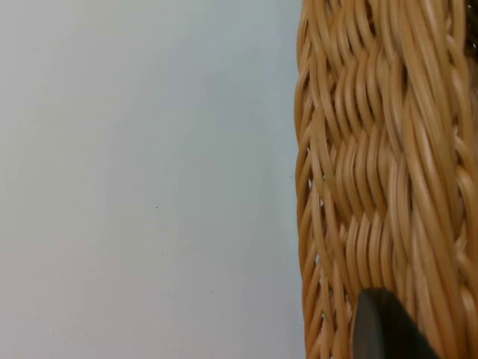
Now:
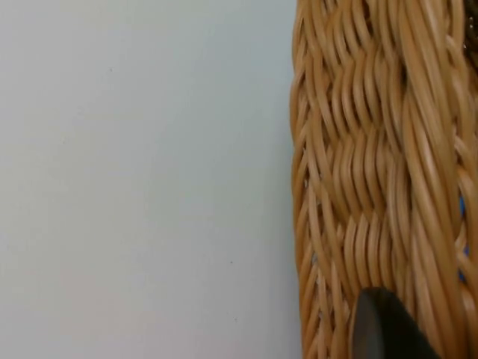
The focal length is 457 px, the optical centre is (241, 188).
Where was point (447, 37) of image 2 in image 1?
moved
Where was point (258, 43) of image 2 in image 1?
[186, 40]
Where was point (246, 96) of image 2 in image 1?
[176, 83]
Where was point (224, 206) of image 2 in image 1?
[159, 173]
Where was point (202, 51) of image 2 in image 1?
[132, 47]
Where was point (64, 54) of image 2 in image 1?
[9, 53]
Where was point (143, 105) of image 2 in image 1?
[80, 91]
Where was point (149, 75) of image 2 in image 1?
[84, 68]
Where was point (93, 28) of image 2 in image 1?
[33, 32]
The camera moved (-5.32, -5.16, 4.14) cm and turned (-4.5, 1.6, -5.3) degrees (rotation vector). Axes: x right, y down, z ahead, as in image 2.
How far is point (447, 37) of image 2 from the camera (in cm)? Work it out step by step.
Match in image 1: it moved, so can't triangulate
Depth by eye ~ 10.7 cm
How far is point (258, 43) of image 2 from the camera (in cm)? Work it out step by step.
Match in image 1: (186, 40)
Lens distortion: small
Without the rotation = (186, 40) rotated by (4.5, -1.6, 5.3) degrees = (187, -7)
Parallax in x = 187 - 258 = -71 px
Pixels from centre = 187 - 241 = -54 px
Depth = (focal length * move right - pixels from centre * move ahead) / parallax = (457 * (-5.32) - (-54) * 4.14) / (-71) = (-2431.24 - (-223.56)) / (-71) = -2207.68 / (-71) = 31.1 cm
